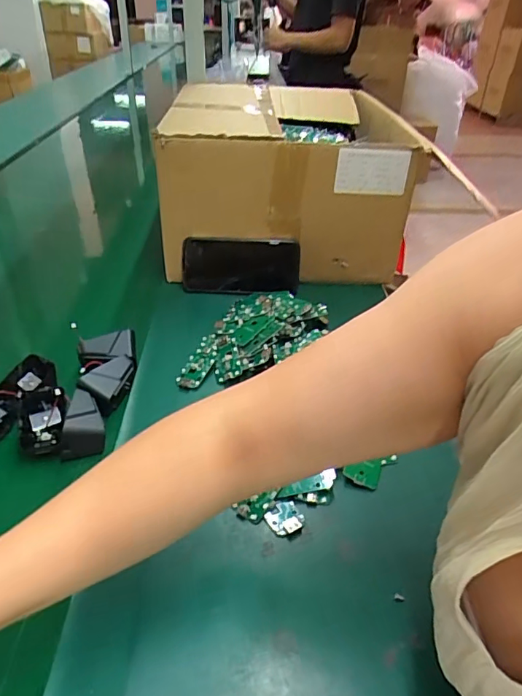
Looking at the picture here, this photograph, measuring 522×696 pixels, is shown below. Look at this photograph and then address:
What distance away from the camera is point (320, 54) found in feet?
6.734

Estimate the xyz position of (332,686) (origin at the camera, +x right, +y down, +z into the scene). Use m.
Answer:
(0.047, 0.224, 0.327)

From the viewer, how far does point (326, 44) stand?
6.744 feet

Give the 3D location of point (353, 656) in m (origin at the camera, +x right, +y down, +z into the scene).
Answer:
(0.064, 0.213, 0.343)

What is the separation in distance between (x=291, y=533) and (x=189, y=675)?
5.13 inches

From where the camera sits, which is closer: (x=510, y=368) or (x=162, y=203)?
(x=510, y=368)

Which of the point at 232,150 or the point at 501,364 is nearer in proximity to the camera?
the point at 501,364

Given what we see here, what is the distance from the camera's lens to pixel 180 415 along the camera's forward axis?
0.334m

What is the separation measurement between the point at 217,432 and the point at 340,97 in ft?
3.199

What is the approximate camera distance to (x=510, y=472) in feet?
0.766

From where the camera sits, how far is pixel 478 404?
260 mm

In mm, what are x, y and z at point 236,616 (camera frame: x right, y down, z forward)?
(-18, 196, 362)

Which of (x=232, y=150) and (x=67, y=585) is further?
(x=232, y=150)

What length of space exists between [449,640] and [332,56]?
2.346m

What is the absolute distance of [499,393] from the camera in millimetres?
243

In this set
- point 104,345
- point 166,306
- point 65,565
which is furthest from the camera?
point 166,306

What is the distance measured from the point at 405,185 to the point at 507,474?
0.561 metres

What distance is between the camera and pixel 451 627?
0.835ft

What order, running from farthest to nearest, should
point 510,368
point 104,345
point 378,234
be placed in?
point 378,234 → point 104,345 → point 510,368

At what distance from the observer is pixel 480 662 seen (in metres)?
0.236

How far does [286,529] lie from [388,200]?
500 mm

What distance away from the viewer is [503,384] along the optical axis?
0.785 feet

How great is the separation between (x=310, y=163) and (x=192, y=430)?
0.487 metres
